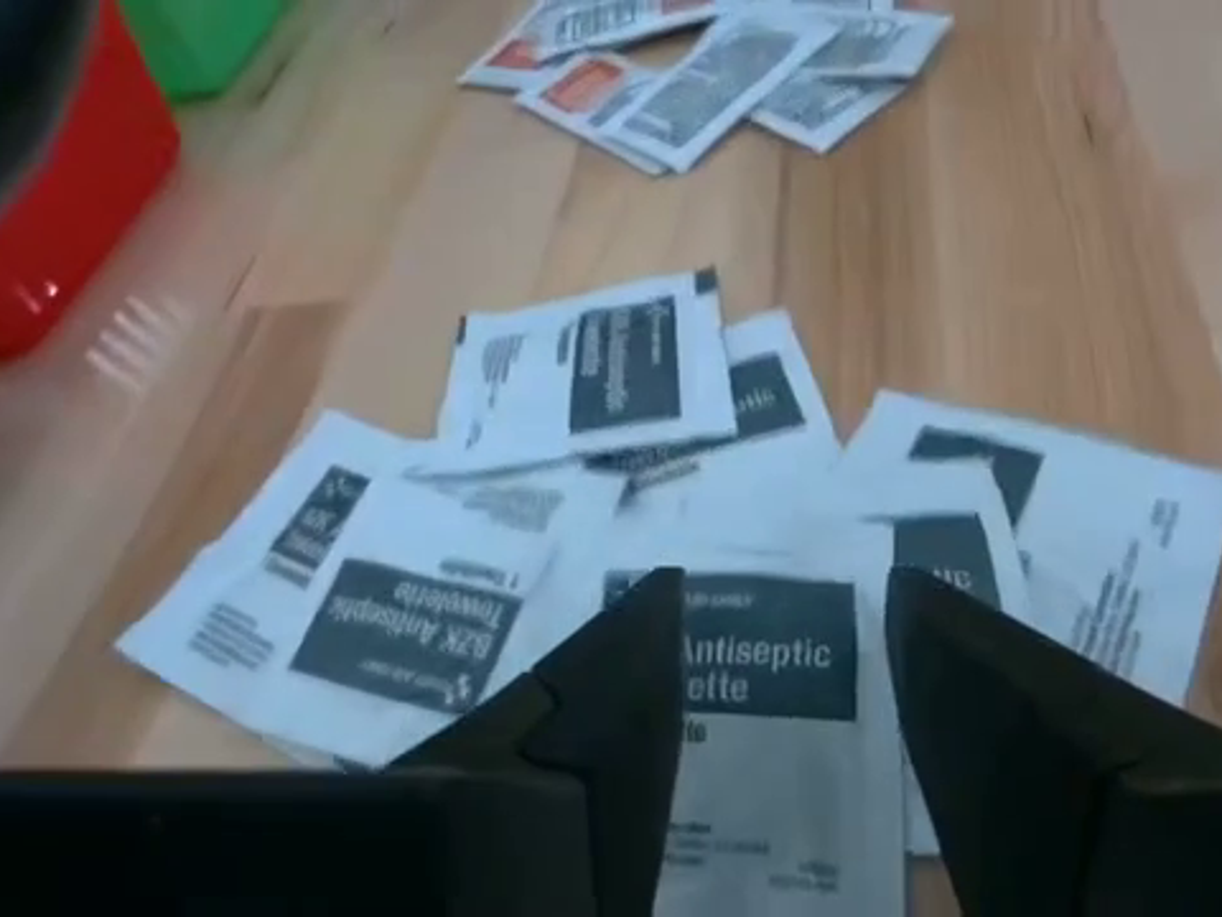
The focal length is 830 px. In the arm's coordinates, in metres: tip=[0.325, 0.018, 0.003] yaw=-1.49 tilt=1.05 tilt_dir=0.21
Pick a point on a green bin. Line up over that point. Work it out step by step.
Green bin: pixel (197, 36)
Where the gripper would land: (805, 648)
Offset right in the image ≈ -0.174 m
Offset up in the image ≈ 0.217 m
Image right, in the arm's axes = (cos(yaw), sin(yaw)) = (cos(-1.49), sin(-1.49)) = (0.081, -0.997)
Image up, in the arm's axes = (-sin(yaw), cos(yaw)) = (0.997, 0.081)
Move = offset right × image right + offset up × image up = -0.174 × (0.081, -0.997) + 0.217 × (0.997, 0.081) = (0.202, 0.191) m
New position = tip + move = (0.325, 0.018) + (0.202, 0.191) = (0.527, 0.209) m
Distance to move = √(0.202² + 0.191²) = 0.278 m
Lined up already (within 0.02 m)? 0.278 ≥ 0.02, so no
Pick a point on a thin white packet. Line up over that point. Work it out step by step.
Thin white packet: pixel (589, 373)
Where the gripper would land: (805, 648)
Offset right in the image ≈ -0.037 m
Offset up in the image ≈ 0.060 m
Image right, in the arm's axes = (cos(yaw), sin(yaw)) = (cos(-1.49), sin(-1.49)) = (0.081, -0.997)
Image up, in the arm's axes = (-sin(yaw), cos(yaw)) = (0.997, 0.081)
Move = offset right × image right + offset up × image up = -0.037 × (0.081, -0.997) + 0.060 × (0.997, 0.081) = (0.057, 0.042) m
New position = tip + move = (0.325, 0.018) + (0.057, 0.042) = (0.382, 0.060) m
Distance to move = √(0.057² + 0.042²) = 0.071 m
Lined up already (within 0.02 m)? 0.071 ≥ 0.02, so no
